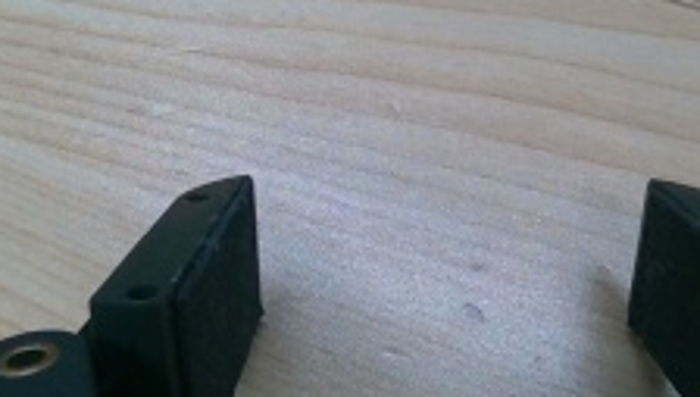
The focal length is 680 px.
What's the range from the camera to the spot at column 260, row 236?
4.5 inches.
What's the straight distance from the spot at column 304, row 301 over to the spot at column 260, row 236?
0.6 inches.
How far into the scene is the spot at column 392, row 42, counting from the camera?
5.2 inches.
